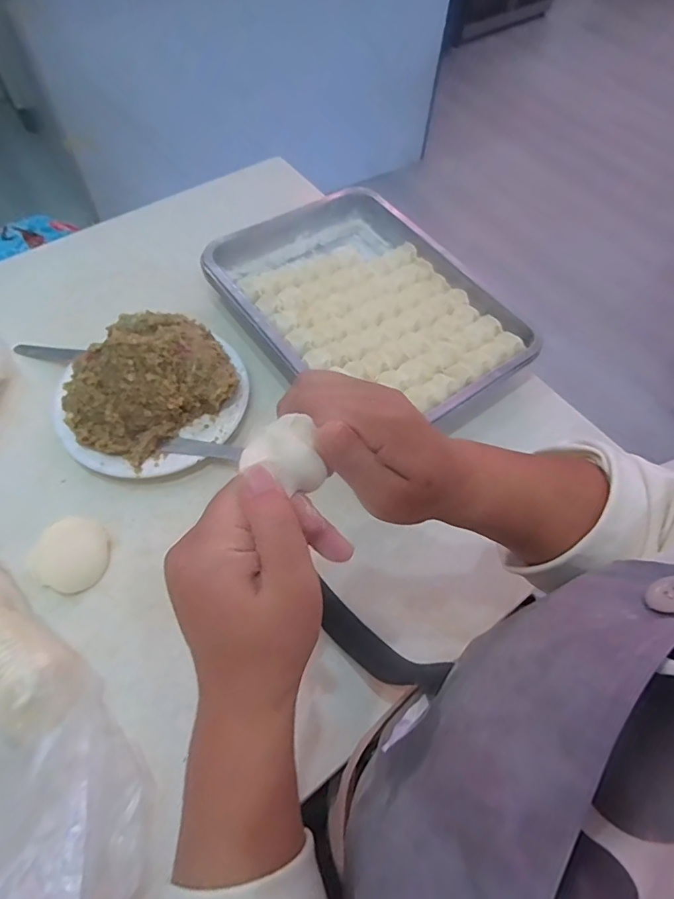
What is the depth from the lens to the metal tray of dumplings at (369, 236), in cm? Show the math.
Opposite edges: (263, 221), (467, 404)
True span across the view ≈ 35.9 cm
Apparent span = √((467 − 263)² + (404 − 221)²) = 274 px
Focal length ≈ 490 px
Distance = focal length × true span / apparent span = 490 × 35.9 / 274 = 64.2 cm
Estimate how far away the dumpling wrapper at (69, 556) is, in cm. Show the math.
Opposite edges: (28, 556), (110, 556)
True span across the view ≈ 8.3 cm
Apparent span = 110 − 28 = 82 px
Distance = focal length × true span / apparent span = 490 × 8.3 / 82 = 49.6 cm
